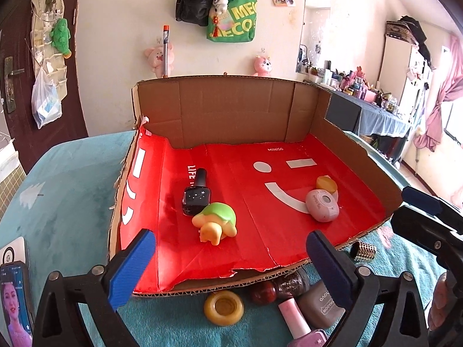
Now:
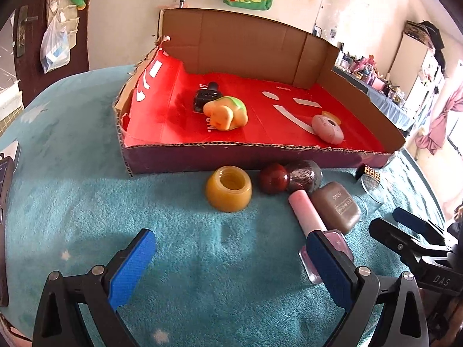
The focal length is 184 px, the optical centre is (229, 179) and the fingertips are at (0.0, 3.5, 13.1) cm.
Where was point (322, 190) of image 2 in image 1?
[310, 294]
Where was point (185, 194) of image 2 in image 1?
[187, 313]
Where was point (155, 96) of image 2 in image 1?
[143, 208]
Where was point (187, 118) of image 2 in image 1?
[178, 226]
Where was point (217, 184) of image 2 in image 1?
[212, 313]
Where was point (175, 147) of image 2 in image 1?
[171, 295]
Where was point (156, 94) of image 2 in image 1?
[144, 203]
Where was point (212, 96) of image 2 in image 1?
[200, 198]
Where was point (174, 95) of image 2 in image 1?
[162, 198]
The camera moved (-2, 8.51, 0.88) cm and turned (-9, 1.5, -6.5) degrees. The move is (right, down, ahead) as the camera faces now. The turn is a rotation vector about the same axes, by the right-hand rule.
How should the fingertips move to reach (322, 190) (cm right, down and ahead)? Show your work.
Same point in image 1: (310, 294)
Lens distortion: too large to triangulate
Estimated depth ≈ 14.5 cm
Right of the camera ≈ 8.1 cm
Down from the camera ≈ 1.0 cm
From the fingertips = (right, down, depth) − fingertips = (8.1, 1.0, 14.5) − (0.0, 3.5, 13.1) = (8.1, -2.5, 1.4) cm
Is that point where the fingertips would close? no
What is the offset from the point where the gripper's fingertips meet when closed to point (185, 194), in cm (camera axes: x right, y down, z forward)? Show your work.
Same point in image 1: (187, 313)
Lens distortion: too large to triangulate
Estimated depth ≈ 13.9 cm
Right of the camera = (x − centre x) × depth / focal length = (185 − 229) × 13.9 / 184 = -3.3 cm
Down from the camera = (y − centre y) × depth / focal length = (194 − 179) × 13.9 / 184 = 1.1 cm
From the fingertips = (right, down, depth) − fingertips = (-3.3, 1.1, 13.9) − (0.0, 3.5, 13.1) = (-3.3, -2.4, 0.8) cm
Is that point where the fingertips would close? no
